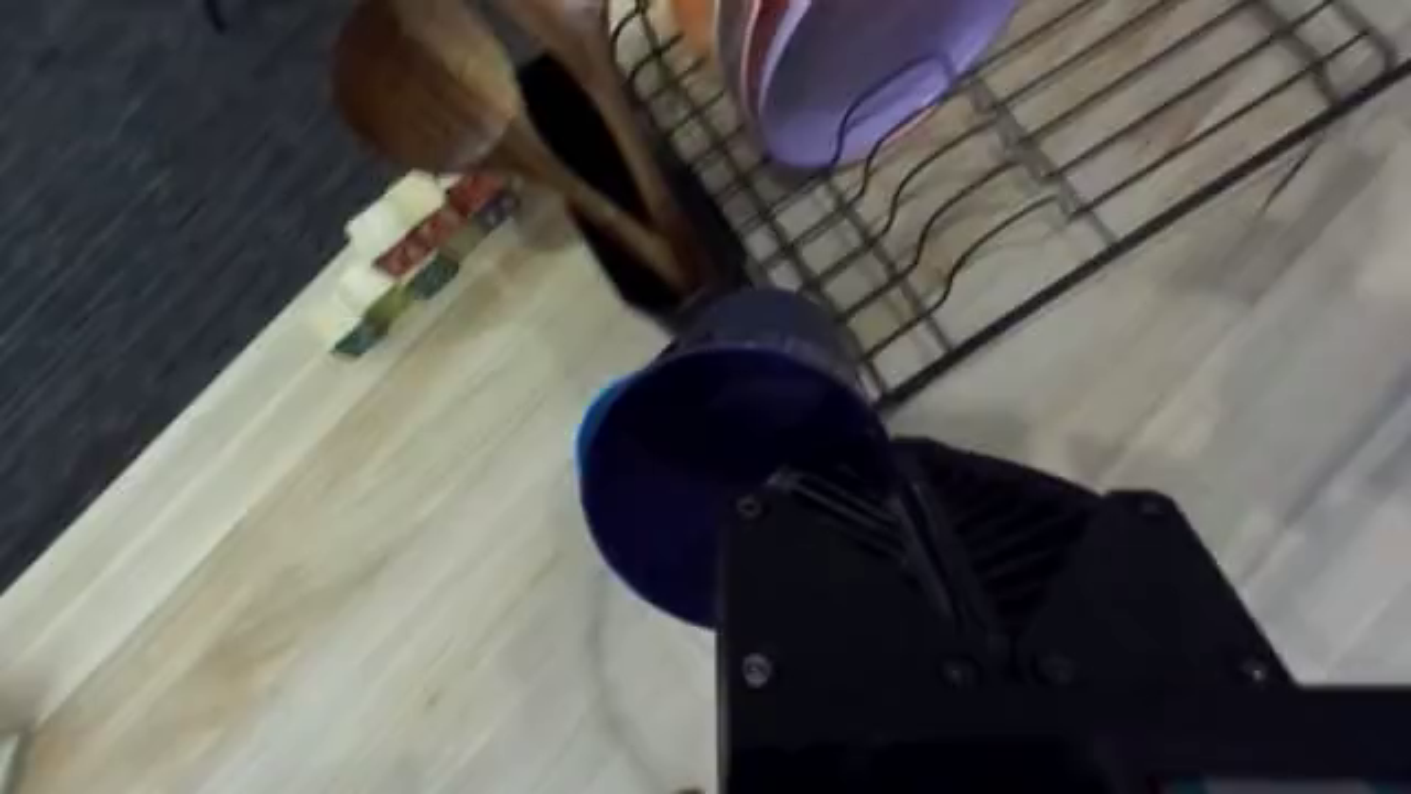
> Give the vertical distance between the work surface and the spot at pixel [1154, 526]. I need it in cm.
34.6cm
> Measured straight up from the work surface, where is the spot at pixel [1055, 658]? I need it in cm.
37.2cm
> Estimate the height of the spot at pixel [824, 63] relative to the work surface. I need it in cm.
8.4cm
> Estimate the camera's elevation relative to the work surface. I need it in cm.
47.7cm
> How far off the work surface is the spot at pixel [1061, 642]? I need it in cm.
36.9cm
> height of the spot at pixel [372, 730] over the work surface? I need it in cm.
0.0cm
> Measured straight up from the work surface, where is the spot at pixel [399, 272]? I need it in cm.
3.6cm
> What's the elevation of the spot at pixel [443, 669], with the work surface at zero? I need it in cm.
0.0cm
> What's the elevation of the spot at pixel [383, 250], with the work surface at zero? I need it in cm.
5.6cm
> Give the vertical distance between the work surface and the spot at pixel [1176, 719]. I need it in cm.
38.3cm
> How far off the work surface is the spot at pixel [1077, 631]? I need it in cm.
36.6cm
